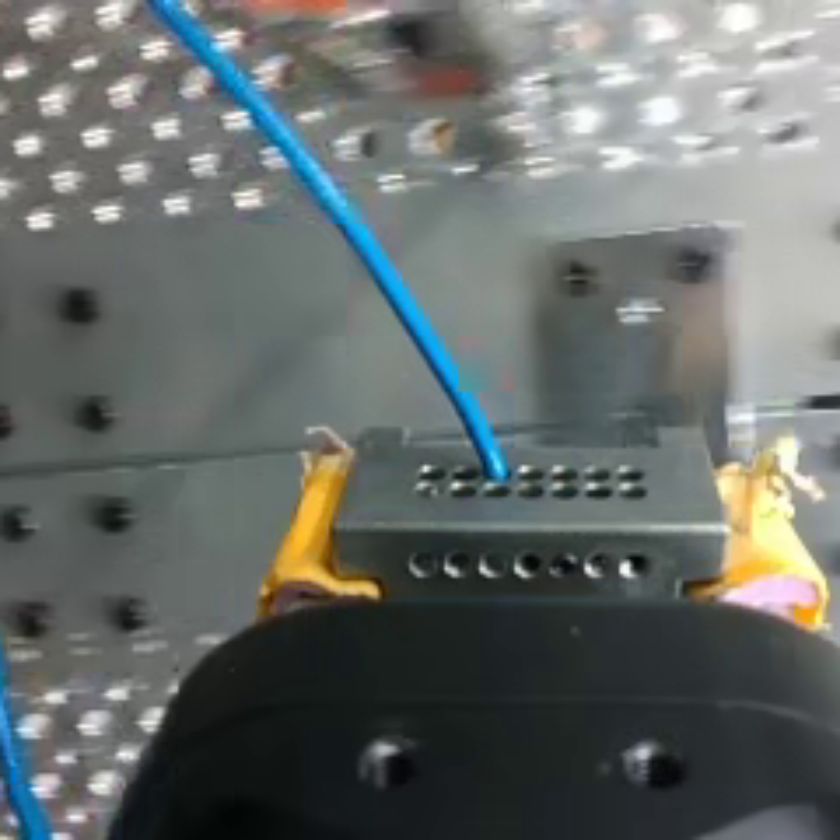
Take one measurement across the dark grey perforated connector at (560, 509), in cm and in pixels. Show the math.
Actual size ≈ 4.2 cm
Opposite edges: (341, 509), (719, 509)
Size in pixels = 719 - 341 = 378 px
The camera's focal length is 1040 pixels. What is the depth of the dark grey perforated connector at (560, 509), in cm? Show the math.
Distance = focal length * actual size / size in pixels = 1040 * 4.2 / 378 = 11.6 cm
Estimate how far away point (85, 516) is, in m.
0.309
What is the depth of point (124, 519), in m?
0.308
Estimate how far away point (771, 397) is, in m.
0.284
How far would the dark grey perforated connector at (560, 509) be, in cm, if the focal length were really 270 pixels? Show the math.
Distance = focal length * actual size / size in pixels = 270 * 4.2 / 378 = 3.0 cm
